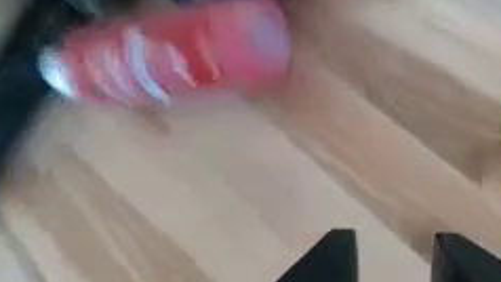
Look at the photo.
With col = 1 - int(2 * x / width), which index would the red paint tube get, column 1 or column 0?

column 1

Scanning this image left to right, as in English, would you reach the red paint tube before or after the centre?

before

